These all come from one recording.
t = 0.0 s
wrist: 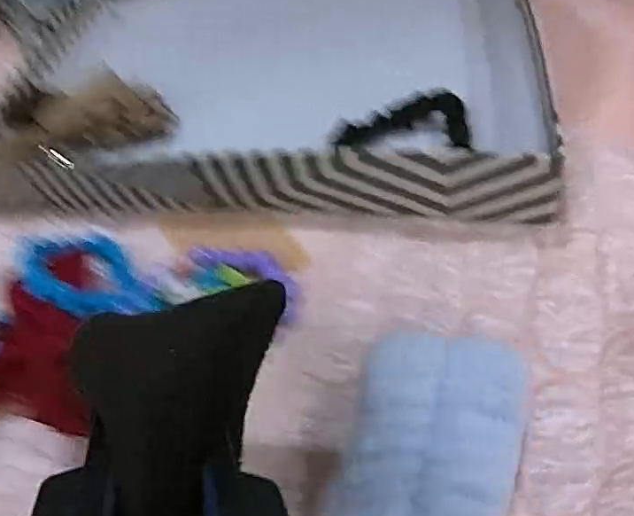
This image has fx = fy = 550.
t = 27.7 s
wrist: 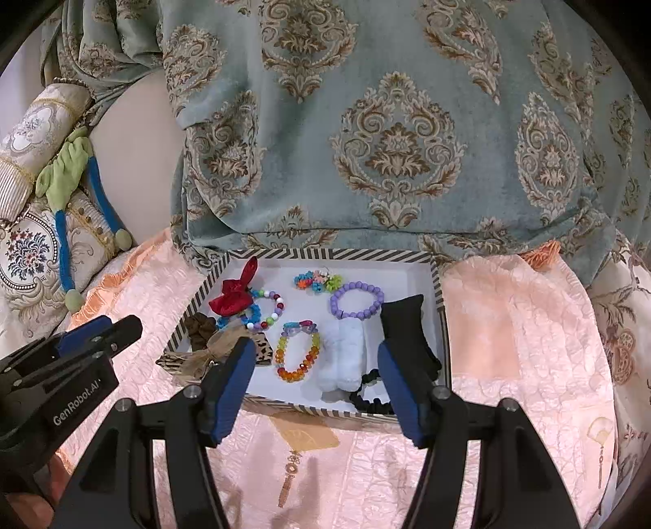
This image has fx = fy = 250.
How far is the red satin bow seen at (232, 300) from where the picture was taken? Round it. 32 centimeters.
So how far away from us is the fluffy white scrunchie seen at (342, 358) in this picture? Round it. 23 centimeters.
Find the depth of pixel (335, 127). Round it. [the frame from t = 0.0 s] 26 centimeters.
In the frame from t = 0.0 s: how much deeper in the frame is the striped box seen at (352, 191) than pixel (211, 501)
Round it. 13 centimeters.
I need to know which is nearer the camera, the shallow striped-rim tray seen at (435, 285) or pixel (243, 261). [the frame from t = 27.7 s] The shallow striped-rim tray seen at (435, 285).
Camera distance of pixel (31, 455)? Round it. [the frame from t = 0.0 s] 18 centimeters.
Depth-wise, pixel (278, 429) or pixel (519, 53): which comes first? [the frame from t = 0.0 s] Pixel (278, 429).
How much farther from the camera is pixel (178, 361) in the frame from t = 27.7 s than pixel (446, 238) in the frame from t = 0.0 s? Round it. 4 centimeters.
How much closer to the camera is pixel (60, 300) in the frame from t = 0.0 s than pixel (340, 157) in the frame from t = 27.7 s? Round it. 16 centimeters.
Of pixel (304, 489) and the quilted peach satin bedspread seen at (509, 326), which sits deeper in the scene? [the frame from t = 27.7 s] The quilted peach satin bedspread seen at (509, 326).
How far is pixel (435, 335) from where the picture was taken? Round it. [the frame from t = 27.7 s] 26 centimeters.
